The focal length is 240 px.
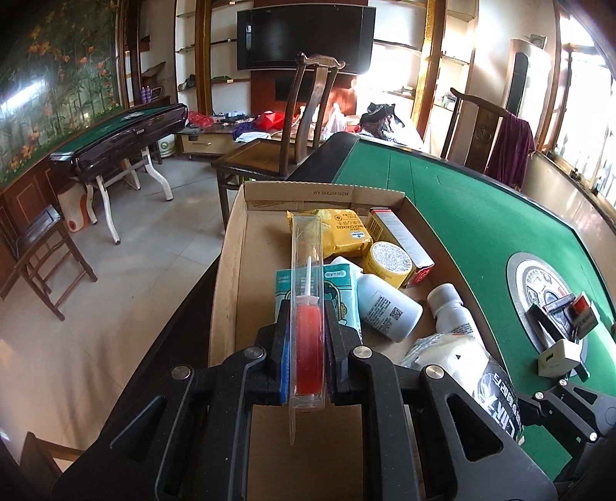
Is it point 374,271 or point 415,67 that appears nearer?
point 374,271

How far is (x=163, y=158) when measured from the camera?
7.388 feet

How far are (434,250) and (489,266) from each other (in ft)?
0.396

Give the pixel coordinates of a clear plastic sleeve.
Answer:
[307, 269]

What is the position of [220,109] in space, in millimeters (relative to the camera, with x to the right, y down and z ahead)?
(-946, -1600, 2195)

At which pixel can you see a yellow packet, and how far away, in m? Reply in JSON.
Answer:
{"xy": [339, 231], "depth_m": 0.213}

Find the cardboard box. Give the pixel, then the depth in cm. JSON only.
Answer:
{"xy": [230, 269], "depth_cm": 17.9}

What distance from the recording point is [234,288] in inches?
7.19

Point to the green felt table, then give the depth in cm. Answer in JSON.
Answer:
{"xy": [481, 215], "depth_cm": 34.4}

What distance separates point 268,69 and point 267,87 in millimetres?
222

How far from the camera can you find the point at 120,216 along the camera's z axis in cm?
147.9

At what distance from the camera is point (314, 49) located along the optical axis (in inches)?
57.30

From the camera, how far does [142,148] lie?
107.7cm

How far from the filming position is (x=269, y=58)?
160.6cm

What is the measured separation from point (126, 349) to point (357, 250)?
115.1 centimetres

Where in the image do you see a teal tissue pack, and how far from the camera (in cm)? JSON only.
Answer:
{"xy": [345, 290], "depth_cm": 14.6}

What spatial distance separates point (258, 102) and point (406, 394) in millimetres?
2587

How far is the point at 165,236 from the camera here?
1347mm

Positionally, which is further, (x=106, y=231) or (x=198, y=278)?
(x=106, y=231)

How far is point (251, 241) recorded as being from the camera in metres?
0.231

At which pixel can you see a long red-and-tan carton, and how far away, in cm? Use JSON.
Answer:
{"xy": [404, 242], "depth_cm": 21.5}

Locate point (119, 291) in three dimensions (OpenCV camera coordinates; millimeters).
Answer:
(-1035, 223, 1013)
